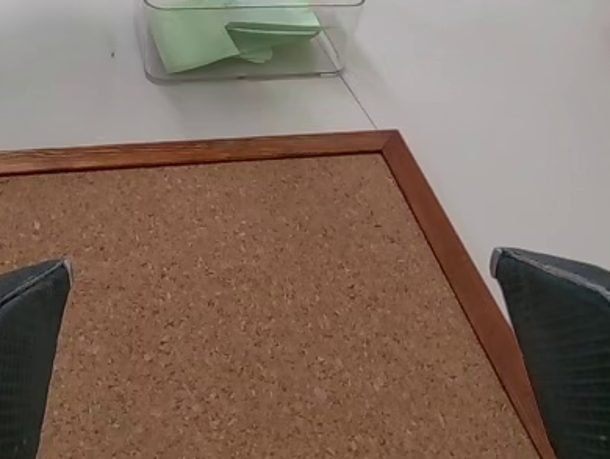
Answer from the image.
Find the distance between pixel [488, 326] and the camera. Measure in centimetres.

roughly 29.5 centimetres

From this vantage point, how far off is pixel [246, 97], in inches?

roughly 15.0 inches

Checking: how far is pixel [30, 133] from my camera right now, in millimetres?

roughly 323 millimetres

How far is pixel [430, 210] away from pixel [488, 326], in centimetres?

roughly 7.2 centimetres

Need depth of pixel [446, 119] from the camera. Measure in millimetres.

roughly 415 millimetres

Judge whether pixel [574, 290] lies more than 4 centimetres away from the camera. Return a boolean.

true

